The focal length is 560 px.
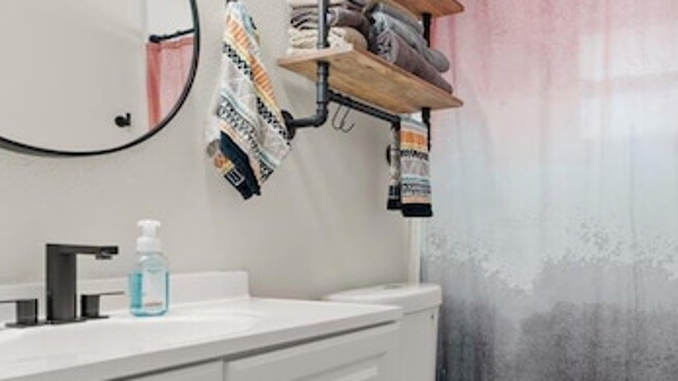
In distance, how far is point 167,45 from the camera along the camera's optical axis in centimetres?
137

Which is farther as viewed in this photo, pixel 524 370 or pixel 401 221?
pixel 401 221

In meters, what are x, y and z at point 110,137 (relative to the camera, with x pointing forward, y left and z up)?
(1.25, 0.44, 0.10)

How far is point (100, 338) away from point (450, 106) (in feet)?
4.17

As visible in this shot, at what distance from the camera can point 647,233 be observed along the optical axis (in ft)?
5.20

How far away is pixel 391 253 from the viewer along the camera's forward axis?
2016mm

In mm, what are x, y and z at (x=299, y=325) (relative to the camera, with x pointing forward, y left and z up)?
(918, 58, -219)

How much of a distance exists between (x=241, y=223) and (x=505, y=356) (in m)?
0.98

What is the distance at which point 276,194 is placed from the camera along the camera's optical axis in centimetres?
160

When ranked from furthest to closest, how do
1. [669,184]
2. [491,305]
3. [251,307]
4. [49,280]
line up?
[491,305] > [669,184] > [251,307] > [49,280]

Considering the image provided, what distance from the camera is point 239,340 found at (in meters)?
0.82

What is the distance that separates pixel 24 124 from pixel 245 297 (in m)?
0.57

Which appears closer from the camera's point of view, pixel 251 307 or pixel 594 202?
pixel 251 307

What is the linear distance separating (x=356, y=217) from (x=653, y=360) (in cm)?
105

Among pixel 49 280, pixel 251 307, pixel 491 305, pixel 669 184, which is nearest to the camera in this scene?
pixel 49 280

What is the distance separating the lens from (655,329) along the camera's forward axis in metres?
1.54

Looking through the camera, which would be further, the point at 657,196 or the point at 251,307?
the point at 657,196

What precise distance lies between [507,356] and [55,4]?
5.00 feet

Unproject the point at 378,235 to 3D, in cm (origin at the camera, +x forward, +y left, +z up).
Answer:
(197, -14, -16)

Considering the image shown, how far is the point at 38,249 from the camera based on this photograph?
3.70 feet

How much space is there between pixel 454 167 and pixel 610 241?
609 mm

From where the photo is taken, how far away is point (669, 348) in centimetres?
151

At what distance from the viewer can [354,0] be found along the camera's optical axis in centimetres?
164
